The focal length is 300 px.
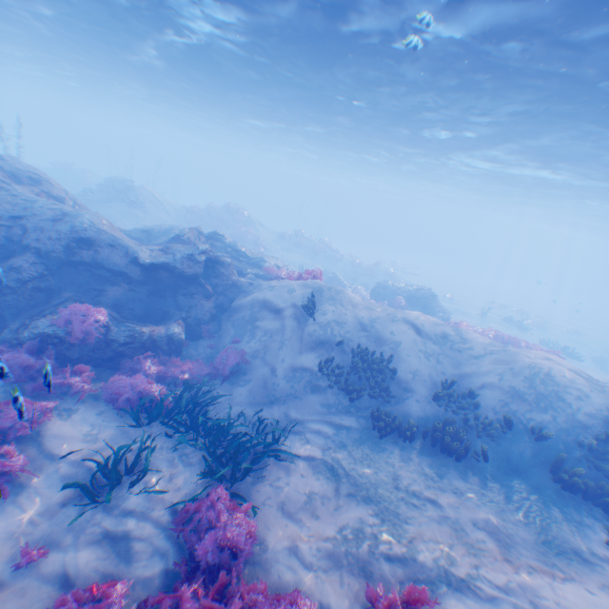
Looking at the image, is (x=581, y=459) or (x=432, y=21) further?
(x=432, y=21)

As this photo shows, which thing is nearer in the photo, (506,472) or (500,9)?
(506,472)

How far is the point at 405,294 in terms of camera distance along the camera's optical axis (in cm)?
2166

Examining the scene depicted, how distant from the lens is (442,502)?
692 centimetres

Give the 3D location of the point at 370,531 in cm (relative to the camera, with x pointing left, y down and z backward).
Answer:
(-135, 462, -620)

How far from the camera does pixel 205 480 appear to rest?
7.03m

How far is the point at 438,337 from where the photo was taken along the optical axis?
465 inches

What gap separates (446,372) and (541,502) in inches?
166

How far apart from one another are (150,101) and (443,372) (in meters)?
39.7

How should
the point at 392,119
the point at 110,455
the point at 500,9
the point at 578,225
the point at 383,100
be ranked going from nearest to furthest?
1. the point at 110,455
2. the point at 500,9
3. the point at 383,100
4. the point at 392,119
5. the point at 578,225

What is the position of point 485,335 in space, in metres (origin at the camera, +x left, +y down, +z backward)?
(-10.56, 1.80, -17.73)

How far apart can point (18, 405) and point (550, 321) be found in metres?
44.6

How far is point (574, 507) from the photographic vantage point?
7.23m

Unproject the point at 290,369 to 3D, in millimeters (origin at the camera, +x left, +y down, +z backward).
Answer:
(495, 2336, -10914)

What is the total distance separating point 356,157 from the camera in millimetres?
36969

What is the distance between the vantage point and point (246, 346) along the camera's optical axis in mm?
11539

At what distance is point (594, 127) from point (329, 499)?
65.0 ft

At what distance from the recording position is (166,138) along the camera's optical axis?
7131 cm

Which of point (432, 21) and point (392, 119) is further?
point (392, 119)

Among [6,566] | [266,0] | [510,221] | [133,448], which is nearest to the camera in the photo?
[6,566]

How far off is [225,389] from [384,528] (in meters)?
6.17

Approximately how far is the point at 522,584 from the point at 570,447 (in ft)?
15.8

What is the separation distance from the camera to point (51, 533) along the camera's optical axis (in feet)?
17.8
